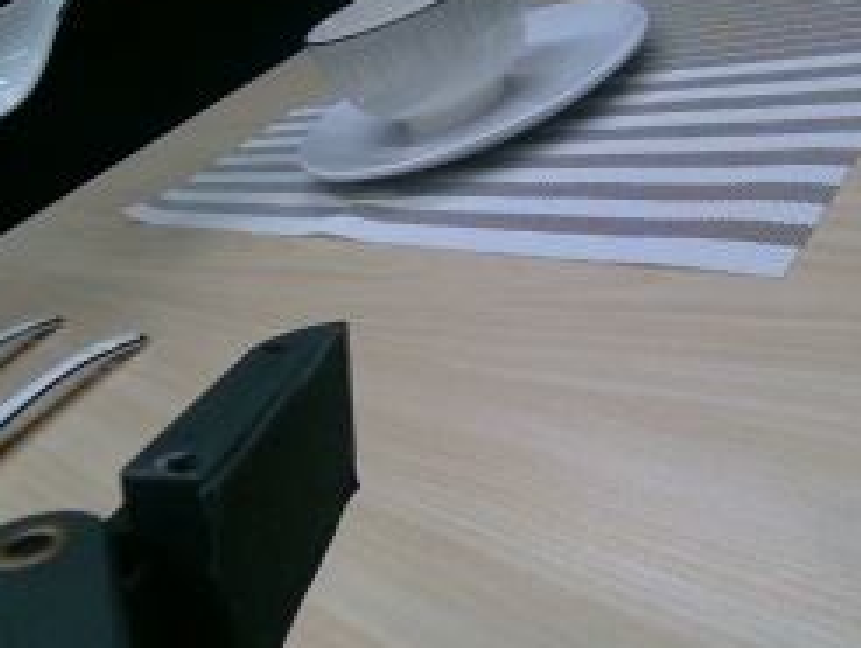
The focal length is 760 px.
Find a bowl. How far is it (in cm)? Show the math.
Location: (414, 50)
Edge pixels: (337, 91), (527, 9)
Size in the image = √((527 - 337)² + (91 - 9)²) = 207 px
True size ≈ 10.0 cm
Depth = focal length × true size / size in the image = 760 × 10.0 / 207 = 36.7 cm
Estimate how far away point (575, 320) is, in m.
0.232
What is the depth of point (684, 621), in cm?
14.3
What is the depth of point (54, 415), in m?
0.307
